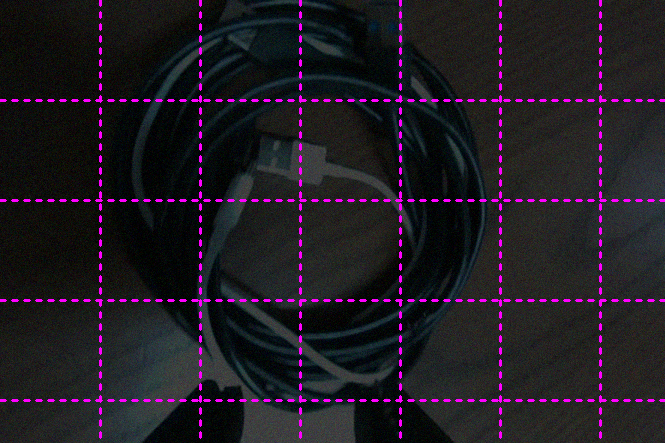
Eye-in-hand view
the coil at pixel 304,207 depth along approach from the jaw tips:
9.1 centimeters
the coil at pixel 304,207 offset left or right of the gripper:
0.2 centimeters right
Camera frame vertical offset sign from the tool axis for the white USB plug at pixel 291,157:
up
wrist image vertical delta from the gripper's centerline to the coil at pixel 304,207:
1.1 centimeters up
